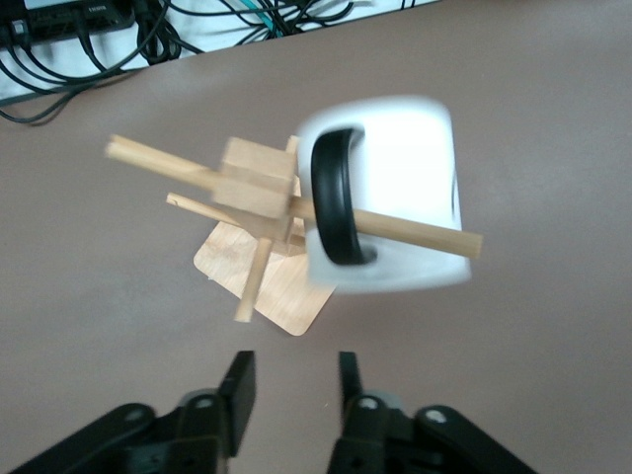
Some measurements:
- At which pixel can you see the rack, and how far away, in centimetres?
- (260, 185), 13.7 cm
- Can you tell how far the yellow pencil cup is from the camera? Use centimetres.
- I can't tell, because I don't see any yellow pencil cup.
- distance from camera to the cup? Use centimetres.
- Roughly 17.1 cm from the viewpoint.
